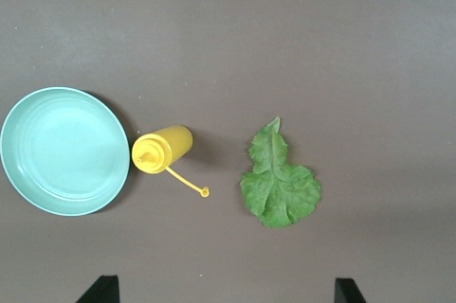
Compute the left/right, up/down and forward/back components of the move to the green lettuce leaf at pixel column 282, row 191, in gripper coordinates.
right by 5.8 centimeters / down by 4.6 centimeters / forward by 39.8 centimeters
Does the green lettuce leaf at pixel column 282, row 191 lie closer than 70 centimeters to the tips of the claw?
yes
